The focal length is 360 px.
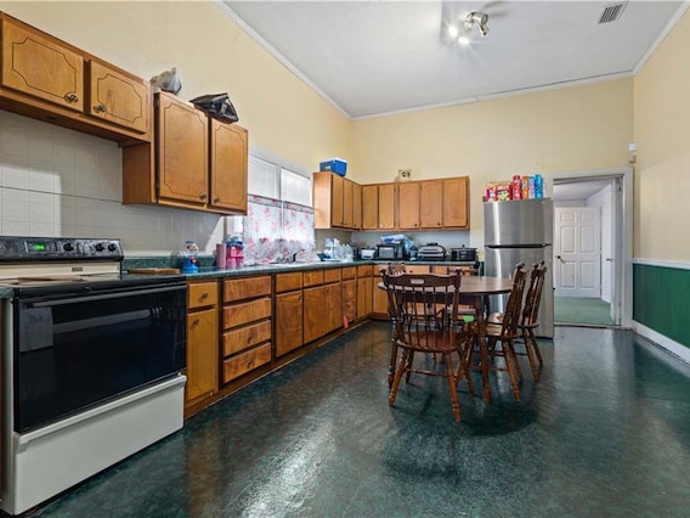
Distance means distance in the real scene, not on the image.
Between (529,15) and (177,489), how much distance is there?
4613 mm

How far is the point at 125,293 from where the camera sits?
1.85 m

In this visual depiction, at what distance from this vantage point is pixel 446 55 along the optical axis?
4.12 metres

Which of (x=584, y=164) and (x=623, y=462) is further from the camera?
(x=584, y=164)

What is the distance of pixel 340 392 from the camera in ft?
8.79

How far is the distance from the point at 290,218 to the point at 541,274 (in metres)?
2.90

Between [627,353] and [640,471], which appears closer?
[640,471]

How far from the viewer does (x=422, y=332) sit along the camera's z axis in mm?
2622

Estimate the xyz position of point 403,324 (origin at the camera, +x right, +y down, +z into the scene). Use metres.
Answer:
(0.42, 0.46, 2.53)

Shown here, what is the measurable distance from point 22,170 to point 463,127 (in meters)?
5.19

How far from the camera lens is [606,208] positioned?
7319 millimetres

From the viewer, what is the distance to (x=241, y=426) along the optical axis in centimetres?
218

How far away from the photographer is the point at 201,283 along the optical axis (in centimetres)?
237

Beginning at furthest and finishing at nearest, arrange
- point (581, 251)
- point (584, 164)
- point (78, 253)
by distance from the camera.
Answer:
point (581, 251)
point (584, 164)
point (78, 253)

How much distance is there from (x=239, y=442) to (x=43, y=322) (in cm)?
112

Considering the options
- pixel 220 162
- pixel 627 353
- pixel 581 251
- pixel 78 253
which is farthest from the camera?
pixel 581 251

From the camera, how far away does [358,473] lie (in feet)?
5.60

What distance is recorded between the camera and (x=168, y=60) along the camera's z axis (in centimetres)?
288

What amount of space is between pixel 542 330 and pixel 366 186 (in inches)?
128

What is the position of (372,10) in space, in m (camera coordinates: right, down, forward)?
(0.26, -2.34, 3.34)

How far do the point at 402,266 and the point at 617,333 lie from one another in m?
2.90

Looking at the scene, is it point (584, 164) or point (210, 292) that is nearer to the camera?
point (210, 292)

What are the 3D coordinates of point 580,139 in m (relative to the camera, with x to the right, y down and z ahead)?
(3.25, -1.65, 4.81)
